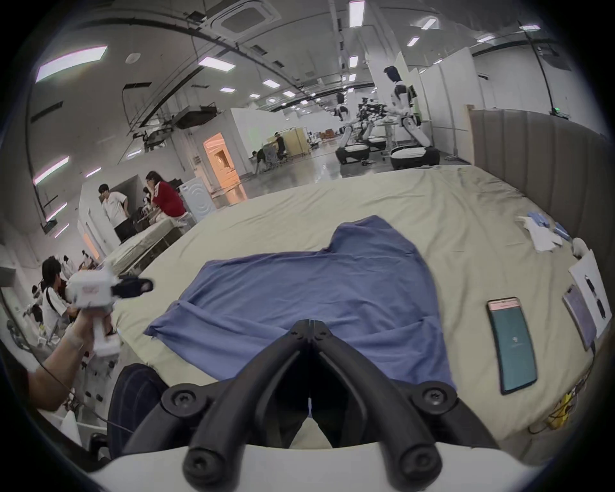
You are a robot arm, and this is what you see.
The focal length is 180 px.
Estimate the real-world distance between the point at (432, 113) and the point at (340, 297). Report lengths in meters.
Around 4.355 metres.

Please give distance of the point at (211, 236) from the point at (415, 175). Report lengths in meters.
Around 1.095 metres.

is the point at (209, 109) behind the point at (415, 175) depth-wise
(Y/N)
Y.

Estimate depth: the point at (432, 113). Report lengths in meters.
Around 2.480 metres.

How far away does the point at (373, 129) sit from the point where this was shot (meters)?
Around 4.330 metres.

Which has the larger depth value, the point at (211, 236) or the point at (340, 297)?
The point at (211, 236).

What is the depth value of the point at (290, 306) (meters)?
Around 0.343 metres.

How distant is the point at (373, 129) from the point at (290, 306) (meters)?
Around 5.621 metres.

